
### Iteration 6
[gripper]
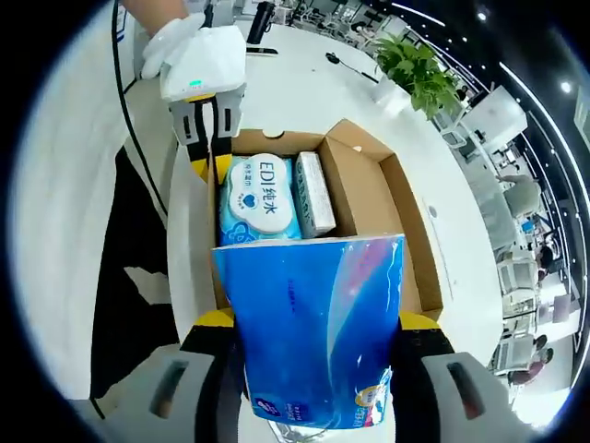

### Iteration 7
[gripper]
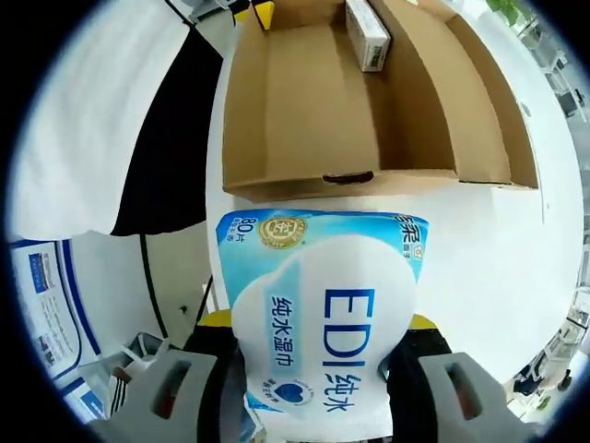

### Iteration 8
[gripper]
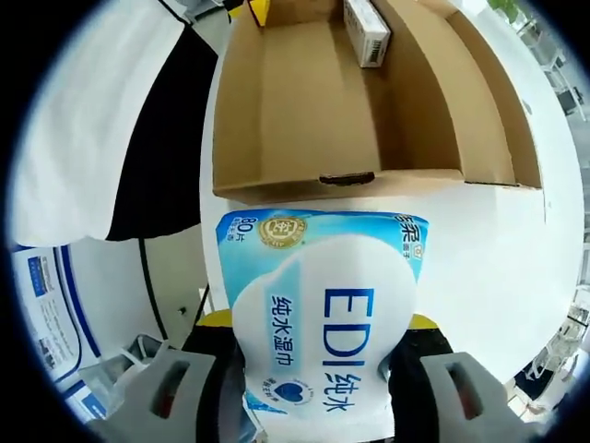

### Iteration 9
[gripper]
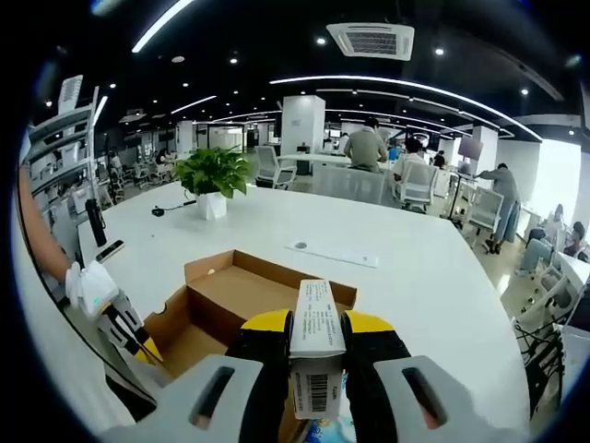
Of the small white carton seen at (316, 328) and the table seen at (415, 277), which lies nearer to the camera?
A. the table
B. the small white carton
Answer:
B.
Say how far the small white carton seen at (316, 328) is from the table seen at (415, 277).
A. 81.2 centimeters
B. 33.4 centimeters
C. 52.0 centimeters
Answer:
C.
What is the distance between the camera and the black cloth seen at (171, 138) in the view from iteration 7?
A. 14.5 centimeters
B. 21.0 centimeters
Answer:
B.
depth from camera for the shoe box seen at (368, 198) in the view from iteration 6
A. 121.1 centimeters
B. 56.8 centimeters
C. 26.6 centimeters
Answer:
C.
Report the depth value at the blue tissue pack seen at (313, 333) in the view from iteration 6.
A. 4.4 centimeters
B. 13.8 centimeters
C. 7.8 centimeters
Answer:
C.
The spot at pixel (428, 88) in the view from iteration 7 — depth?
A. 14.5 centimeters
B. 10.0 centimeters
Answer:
B.
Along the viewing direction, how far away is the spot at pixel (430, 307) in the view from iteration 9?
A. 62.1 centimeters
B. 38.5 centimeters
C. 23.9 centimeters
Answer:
B.
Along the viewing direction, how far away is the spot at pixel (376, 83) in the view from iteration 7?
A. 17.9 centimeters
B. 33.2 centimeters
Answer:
A.
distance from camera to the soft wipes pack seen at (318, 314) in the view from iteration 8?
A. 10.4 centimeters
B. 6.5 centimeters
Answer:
B.
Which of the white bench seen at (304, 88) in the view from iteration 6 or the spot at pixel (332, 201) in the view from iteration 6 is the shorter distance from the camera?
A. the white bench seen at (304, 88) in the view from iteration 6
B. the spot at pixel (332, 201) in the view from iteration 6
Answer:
B.
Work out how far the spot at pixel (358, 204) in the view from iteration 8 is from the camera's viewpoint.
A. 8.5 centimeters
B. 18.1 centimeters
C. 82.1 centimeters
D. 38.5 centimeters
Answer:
B.
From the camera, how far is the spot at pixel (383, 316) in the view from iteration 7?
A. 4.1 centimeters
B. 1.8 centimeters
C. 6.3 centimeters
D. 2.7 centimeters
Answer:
C.
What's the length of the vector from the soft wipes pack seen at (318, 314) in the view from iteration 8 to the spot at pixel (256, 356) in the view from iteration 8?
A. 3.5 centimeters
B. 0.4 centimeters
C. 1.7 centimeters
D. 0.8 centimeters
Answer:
A.
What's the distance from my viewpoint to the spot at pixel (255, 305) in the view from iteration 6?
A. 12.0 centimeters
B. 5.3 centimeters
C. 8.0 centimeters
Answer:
C.
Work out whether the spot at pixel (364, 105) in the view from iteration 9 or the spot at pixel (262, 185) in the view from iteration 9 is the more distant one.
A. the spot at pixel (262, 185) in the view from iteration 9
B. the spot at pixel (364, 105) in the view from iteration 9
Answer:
B.
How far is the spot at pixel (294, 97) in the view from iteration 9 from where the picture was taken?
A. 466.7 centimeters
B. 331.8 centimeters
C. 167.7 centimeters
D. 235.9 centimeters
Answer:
A.
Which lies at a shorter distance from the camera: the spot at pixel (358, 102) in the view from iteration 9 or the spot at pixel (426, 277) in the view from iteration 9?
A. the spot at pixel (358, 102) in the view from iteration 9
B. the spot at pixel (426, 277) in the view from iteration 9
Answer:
B.
